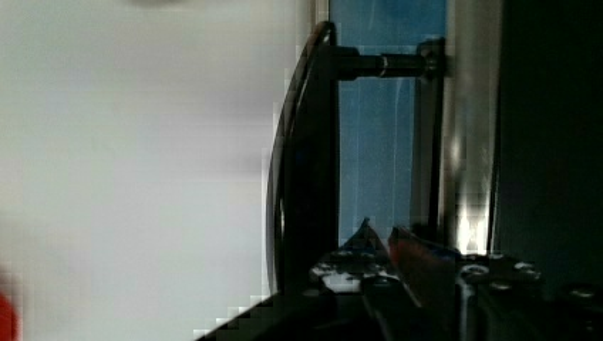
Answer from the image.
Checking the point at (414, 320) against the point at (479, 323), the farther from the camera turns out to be the point at (479, 323).
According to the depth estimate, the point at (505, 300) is 10.7 centimetres from the camera.
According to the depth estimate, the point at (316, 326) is 10.4 centimetres from the camera.
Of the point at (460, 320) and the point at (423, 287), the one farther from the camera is the point at (423, 287).
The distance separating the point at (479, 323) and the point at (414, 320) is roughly 3.4 centimetres.
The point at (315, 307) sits 10.4 centimetres from the camera.
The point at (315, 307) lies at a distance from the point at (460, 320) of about 4.5 centimetres.
